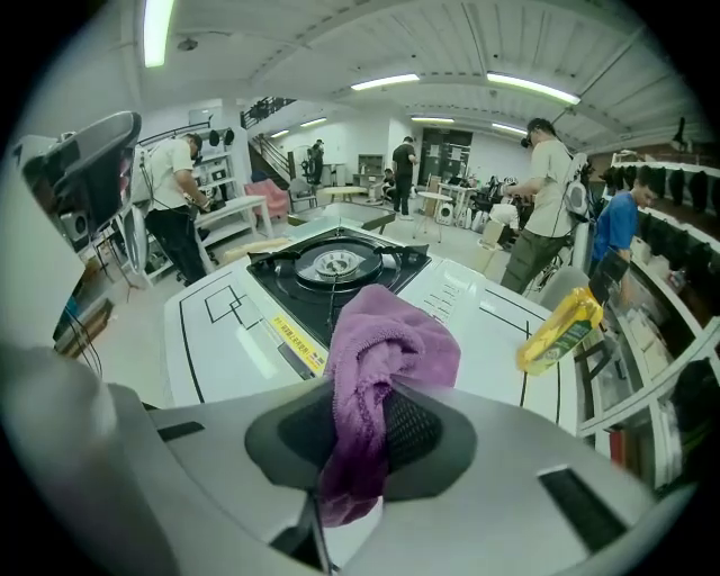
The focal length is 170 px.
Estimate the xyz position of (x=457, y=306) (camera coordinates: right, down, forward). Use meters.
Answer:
(0.114, 0.018, 0.194)

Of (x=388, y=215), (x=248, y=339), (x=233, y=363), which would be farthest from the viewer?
(x=388, y=215)

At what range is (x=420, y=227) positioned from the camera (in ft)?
9.716

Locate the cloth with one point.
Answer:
[387, 349]

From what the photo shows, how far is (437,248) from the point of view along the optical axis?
2.341 metres

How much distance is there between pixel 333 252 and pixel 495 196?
4.976 meters

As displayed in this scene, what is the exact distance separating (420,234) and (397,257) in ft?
9.064

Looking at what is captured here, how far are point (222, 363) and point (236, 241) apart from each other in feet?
10.493

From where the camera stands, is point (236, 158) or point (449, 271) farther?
point (236, 158)

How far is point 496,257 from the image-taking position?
226.6cm

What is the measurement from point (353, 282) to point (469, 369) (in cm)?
21.0

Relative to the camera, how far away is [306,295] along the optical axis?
201 millimetres

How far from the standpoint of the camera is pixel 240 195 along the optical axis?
2.447 metres

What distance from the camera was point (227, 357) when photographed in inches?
8.44

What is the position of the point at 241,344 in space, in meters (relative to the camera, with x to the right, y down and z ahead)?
(-0.200, 0.086, 0.233)

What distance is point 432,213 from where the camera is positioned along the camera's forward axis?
354.5 centimetres

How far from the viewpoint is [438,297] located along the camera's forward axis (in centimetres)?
20.2

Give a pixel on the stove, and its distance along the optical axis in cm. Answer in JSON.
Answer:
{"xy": [332, 267], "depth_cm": 25.3}

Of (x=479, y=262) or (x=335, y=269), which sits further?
(x=479, y=262)
